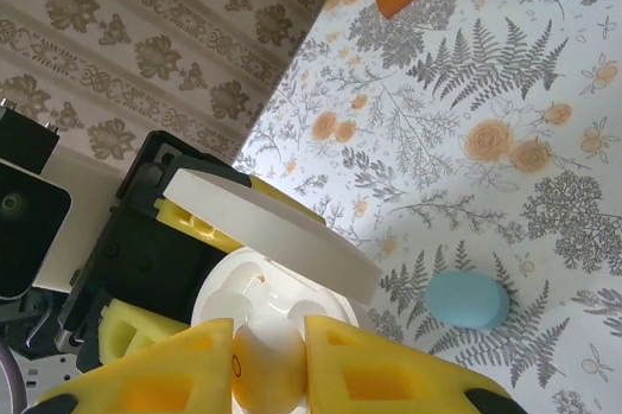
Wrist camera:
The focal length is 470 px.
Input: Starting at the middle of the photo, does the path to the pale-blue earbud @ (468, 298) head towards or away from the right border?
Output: Towards.
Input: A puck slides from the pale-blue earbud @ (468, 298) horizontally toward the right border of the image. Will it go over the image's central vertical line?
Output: No.
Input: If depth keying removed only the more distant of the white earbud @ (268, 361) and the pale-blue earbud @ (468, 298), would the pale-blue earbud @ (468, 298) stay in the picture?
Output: No.
